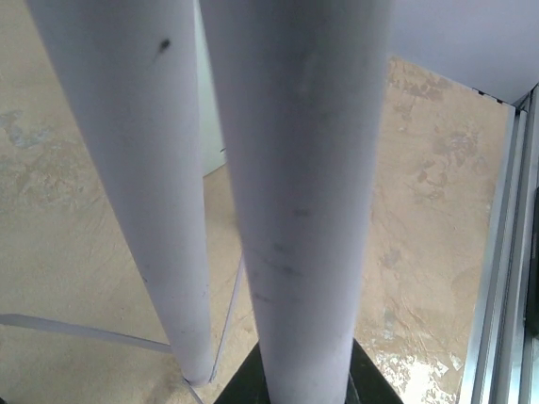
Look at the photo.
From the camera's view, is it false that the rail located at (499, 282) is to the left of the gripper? Yes
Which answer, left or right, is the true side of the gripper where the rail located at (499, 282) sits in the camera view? Right
